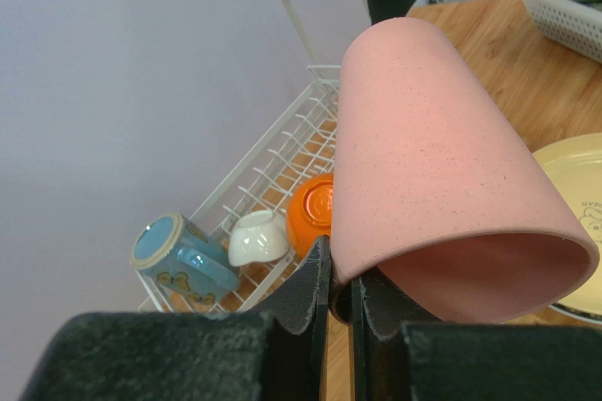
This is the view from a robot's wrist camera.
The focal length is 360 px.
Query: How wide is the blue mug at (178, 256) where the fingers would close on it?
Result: about 7.8cm
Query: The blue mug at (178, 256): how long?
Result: about 13.5cm
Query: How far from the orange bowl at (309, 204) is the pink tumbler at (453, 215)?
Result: about 32.4cm
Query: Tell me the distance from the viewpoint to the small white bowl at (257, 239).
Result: about 44.7cm
